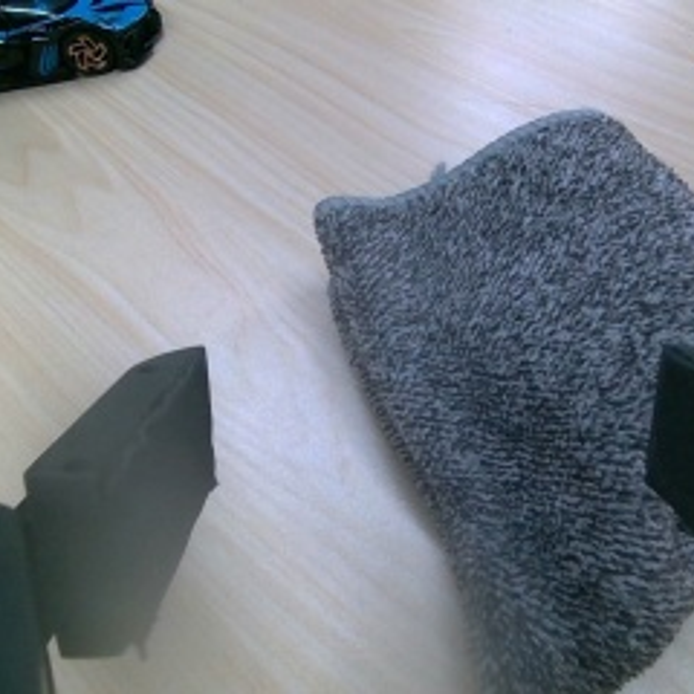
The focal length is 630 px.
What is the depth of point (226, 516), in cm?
17.1
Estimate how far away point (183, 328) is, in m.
0.21
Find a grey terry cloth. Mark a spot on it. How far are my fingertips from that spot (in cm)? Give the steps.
Where the fingertips would meet: pixel (425, 383), depth ≈ 11.2 cm
Grey terry cloth: pixel (521, 276), depth ≈ 16.0 cm
Forward = object depth − fingertip depth = 16.0 − 11.2 = 4.8 cm
Right of the fingertips ≈ 2.9 cm
Down from the fingertips ≈ -2.4 cm
Total distance = √(forward² + right² + down²) = √(4.8² + 2.9² + (-2.4)²) = 6.1 cm
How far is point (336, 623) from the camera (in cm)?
15.5
